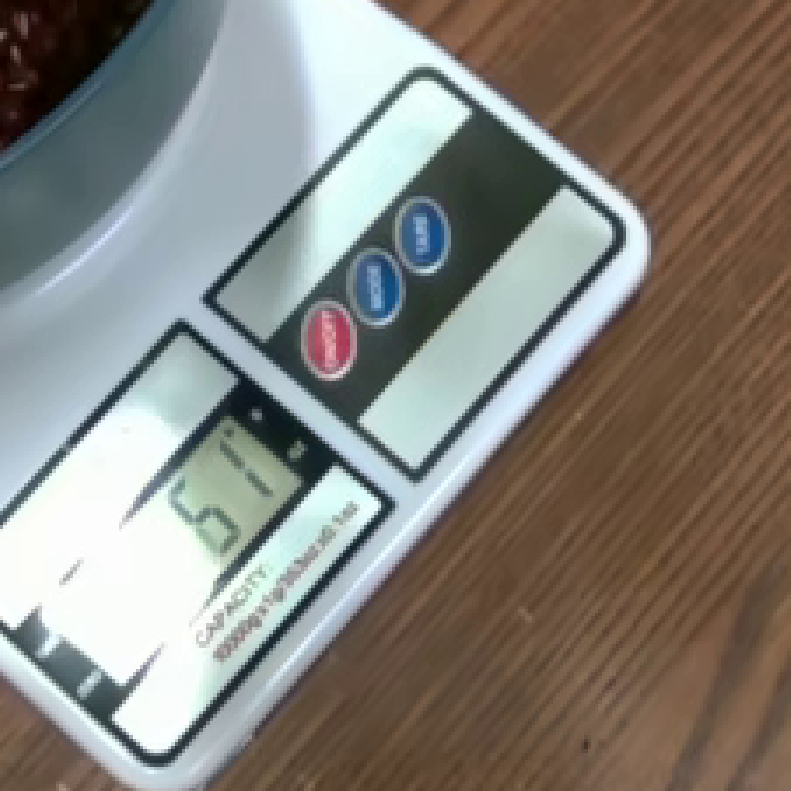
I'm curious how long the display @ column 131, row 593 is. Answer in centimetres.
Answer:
5.2 centimetres.
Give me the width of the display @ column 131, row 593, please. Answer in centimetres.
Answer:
2.1 centimetres.
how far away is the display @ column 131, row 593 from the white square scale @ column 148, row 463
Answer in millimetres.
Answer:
25 millimetres.
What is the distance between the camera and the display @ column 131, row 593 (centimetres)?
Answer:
21.7 centimetres.
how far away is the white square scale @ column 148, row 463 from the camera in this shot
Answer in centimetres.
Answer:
22.1 centimetres.
